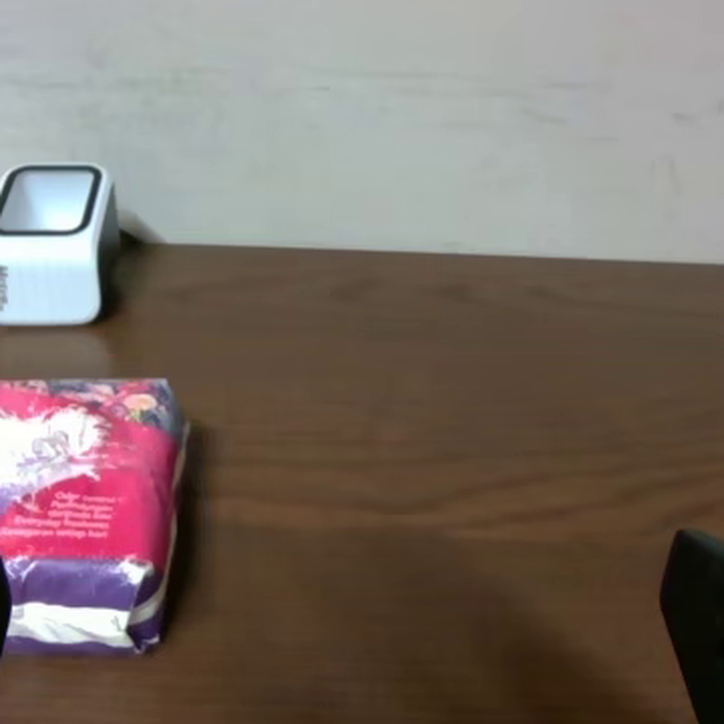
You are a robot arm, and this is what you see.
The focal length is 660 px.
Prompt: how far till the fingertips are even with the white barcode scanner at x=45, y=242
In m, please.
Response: 0.37 metres

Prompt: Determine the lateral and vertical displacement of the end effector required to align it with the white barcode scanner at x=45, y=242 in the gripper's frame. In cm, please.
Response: left: 20 centimetres; down: 4 centimetres

